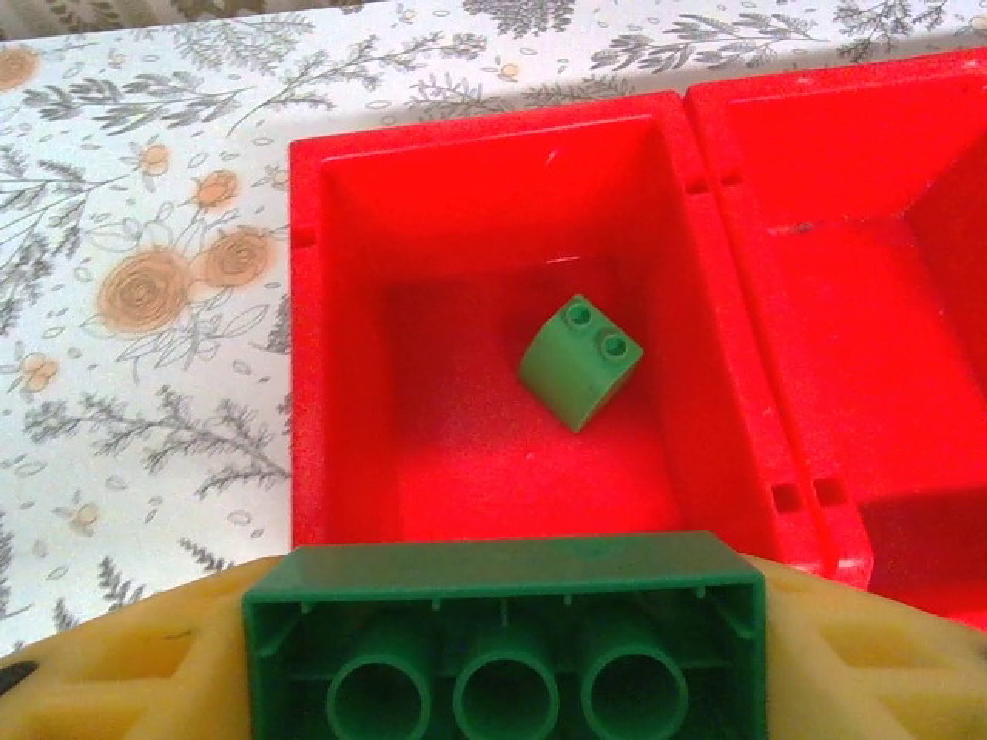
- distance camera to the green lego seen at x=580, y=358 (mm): 205
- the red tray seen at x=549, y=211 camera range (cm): 20.9
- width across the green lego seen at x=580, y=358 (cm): 3.9
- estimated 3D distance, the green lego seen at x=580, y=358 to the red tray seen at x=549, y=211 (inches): 2.1
